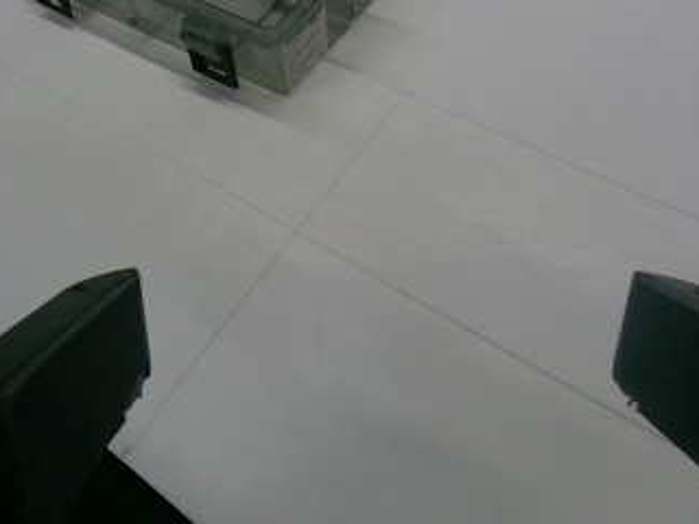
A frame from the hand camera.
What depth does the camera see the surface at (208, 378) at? 17.7cm.
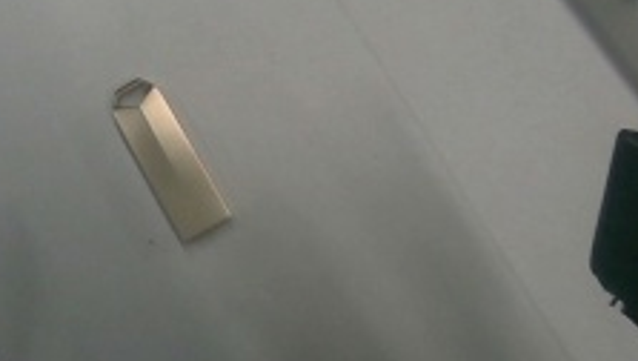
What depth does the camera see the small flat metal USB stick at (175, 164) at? 14.0cm.
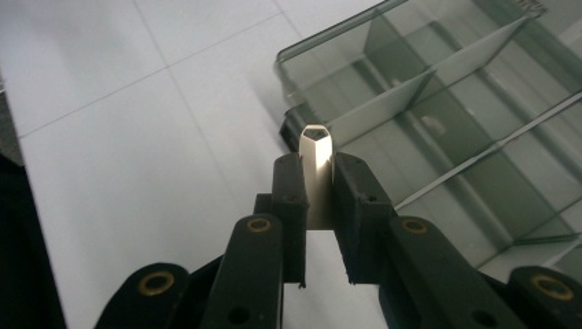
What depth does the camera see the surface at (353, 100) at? 19.0cm.
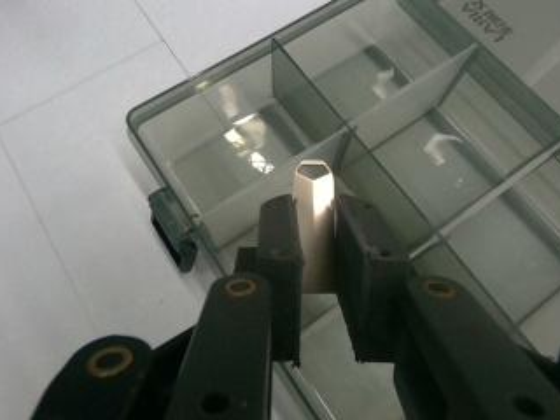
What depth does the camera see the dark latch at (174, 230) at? 13.4cm.
